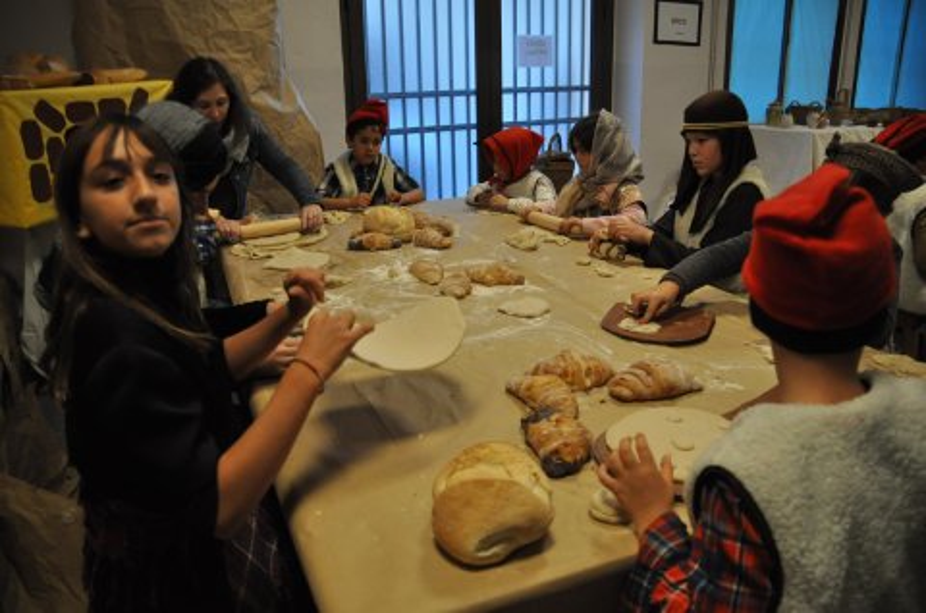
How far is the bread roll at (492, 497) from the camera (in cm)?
89.1
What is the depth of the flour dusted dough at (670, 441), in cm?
114.5
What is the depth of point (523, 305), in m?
1.81
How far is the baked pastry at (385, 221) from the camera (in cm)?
261.7
